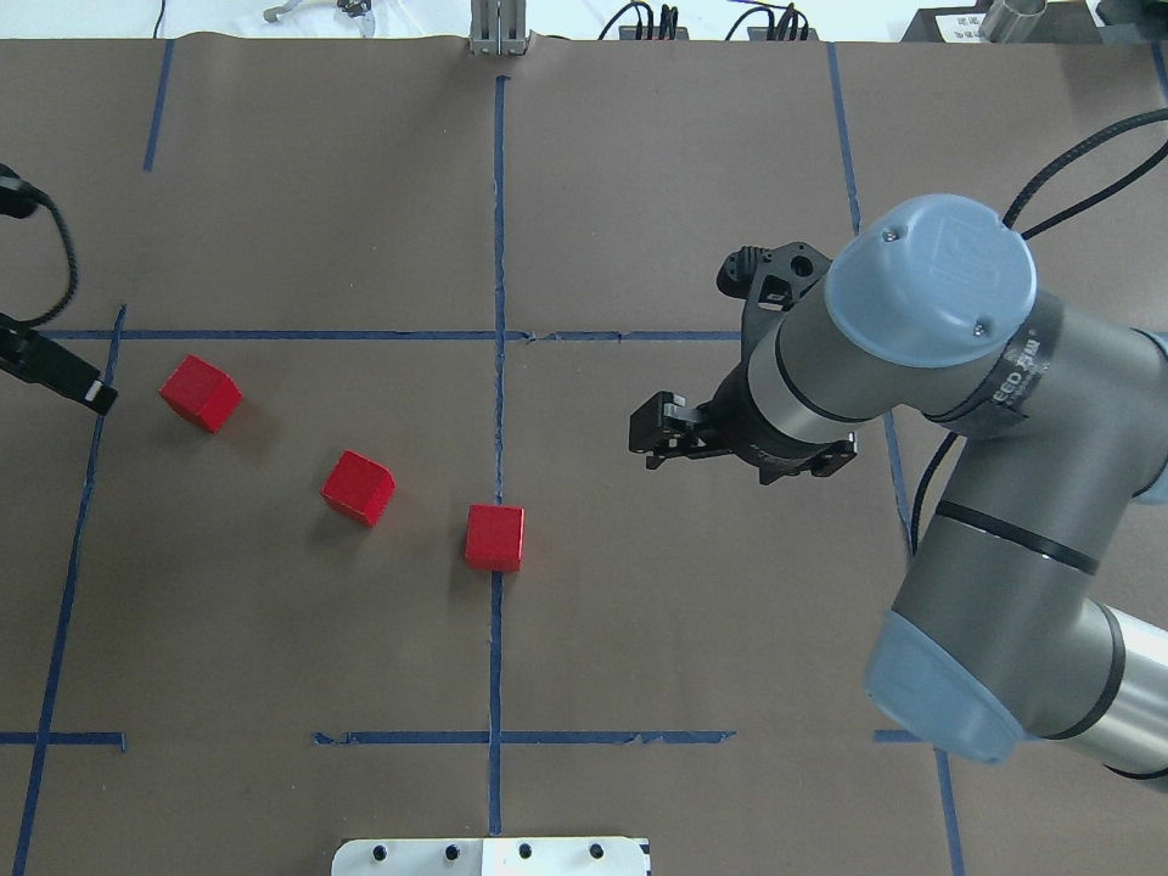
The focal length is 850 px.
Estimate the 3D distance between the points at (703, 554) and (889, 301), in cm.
48.4
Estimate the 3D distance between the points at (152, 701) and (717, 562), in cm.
53.4
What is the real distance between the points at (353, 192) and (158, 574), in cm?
46.3
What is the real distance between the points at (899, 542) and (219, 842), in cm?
67.6
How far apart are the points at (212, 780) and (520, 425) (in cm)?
42.8
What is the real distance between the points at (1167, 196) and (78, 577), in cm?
123.9
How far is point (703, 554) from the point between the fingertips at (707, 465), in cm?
17.5
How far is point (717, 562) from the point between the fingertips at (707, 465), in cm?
18.0
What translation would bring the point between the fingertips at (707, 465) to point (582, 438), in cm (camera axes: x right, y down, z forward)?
-8.4, -2.1, 19.1
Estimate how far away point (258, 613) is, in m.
0.794
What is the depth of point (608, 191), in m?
0.966
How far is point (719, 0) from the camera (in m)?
1.206
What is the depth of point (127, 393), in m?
0.867
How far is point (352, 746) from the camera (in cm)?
75.4
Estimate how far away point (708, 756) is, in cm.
75.6
